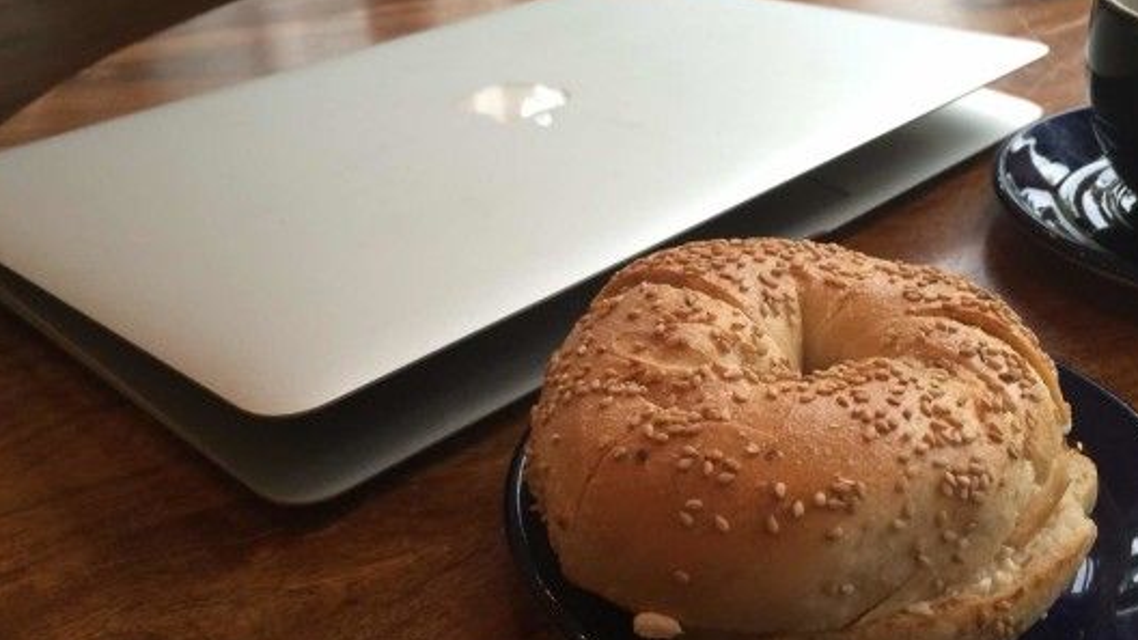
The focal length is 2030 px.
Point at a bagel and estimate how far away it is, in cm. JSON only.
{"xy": [809, 464], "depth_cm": 46.1}
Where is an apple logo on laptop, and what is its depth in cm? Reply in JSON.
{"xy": [516, 104], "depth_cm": 68.9}
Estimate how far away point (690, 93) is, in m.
0.696
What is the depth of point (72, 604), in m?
0.508
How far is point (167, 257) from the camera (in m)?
0.580
